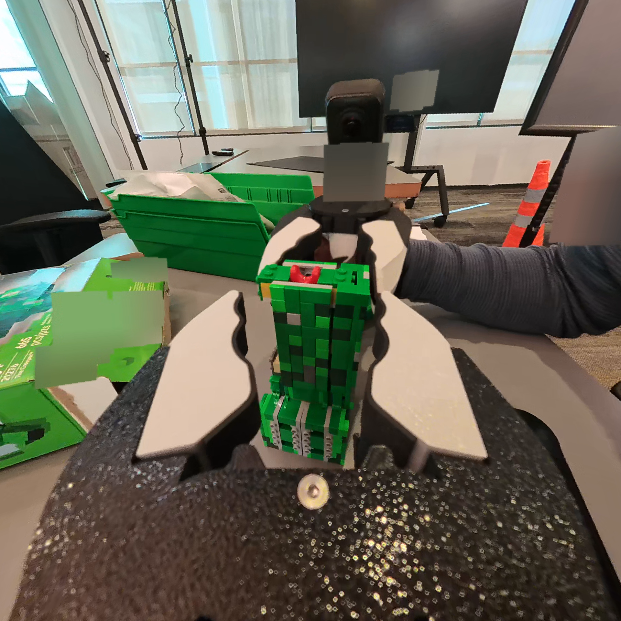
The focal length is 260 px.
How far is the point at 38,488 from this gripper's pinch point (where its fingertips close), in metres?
0.248

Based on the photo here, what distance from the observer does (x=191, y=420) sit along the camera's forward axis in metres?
0.066

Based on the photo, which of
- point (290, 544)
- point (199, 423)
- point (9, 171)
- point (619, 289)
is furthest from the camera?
point (9, 171)

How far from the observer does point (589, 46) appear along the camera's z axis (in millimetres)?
607

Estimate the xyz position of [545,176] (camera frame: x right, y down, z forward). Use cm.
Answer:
(104.9, -60.1, 116.4)

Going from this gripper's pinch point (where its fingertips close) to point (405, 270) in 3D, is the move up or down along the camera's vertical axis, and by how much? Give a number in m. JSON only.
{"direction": "up", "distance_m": 0.036}

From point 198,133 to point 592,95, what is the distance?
3915 mm

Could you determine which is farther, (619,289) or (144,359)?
(619,289)

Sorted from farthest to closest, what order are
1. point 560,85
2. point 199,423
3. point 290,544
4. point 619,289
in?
point 560,85, point 619,289, point 199,423, point 290,544

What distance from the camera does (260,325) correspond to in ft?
1.111

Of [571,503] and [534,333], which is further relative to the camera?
[534,333]

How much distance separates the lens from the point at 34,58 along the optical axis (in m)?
2.649

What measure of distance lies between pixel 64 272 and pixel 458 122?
4358 millimetres

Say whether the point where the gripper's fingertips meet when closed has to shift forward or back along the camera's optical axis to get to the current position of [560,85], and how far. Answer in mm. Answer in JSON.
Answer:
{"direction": "forward", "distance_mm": 512}

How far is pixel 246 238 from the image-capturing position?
374 millimetres

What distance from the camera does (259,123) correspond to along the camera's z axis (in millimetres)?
3399

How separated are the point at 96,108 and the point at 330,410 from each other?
174.62 inches

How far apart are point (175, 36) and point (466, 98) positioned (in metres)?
3.161

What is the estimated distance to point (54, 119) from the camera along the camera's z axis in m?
2.851

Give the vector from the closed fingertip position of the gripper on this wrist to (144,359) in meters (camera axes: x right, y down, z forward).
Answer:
(-0.144, 0.051, 0.081)

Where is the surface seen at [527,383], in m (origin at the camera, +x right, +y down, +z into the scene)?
(0.211, 0.071, 0.253)

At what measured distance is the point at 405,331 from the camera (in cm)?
9.8

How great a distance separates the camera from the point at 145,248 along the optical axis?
1.536 ft

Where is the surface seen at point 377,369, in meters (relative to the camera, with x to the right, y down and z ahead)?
(0.021, 0.018, 0.082)

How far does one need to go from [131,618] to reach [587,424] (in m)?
0.319

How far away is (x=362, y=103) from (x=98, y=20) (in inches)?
178.16
